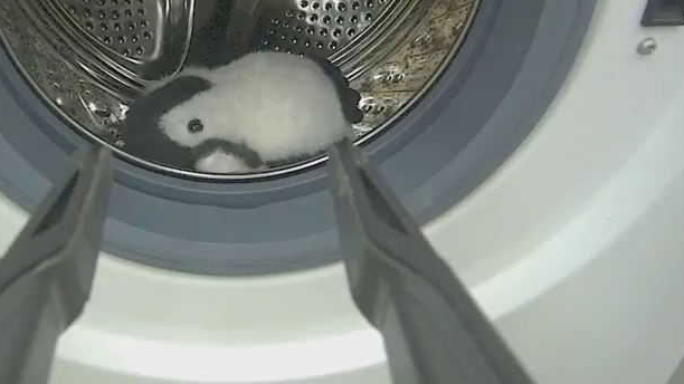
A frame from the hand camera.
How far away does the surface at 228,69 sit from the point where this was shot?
The camera is 19.5 in from the surface at 228,69.

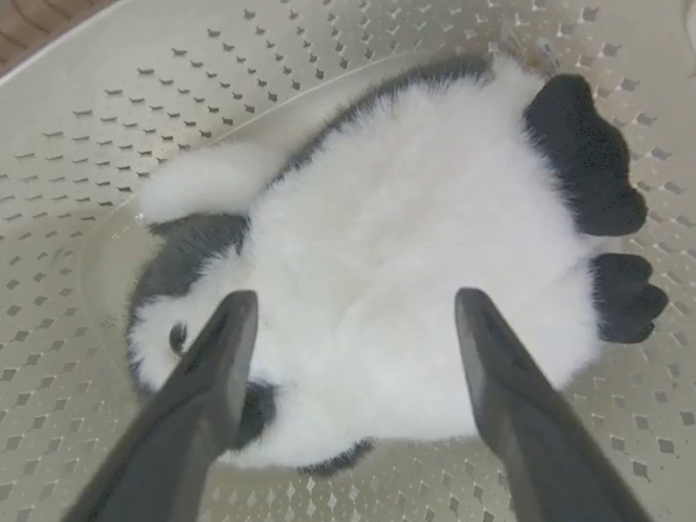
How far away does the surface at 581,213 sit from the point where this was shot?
The camera is 6.3 in from the surface at 581,213.

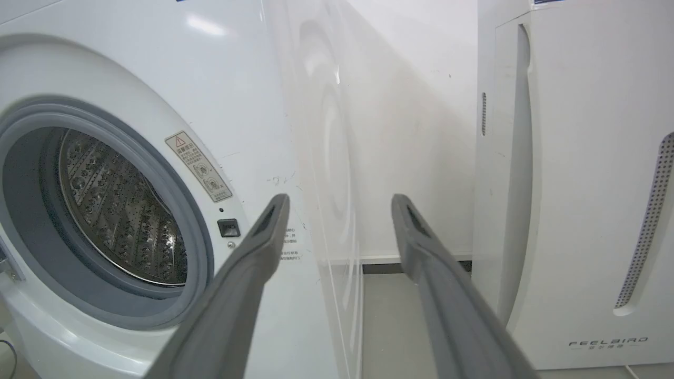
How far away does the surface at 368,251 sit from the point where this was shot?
The camera is 33.9 in from the surface at 368,251.

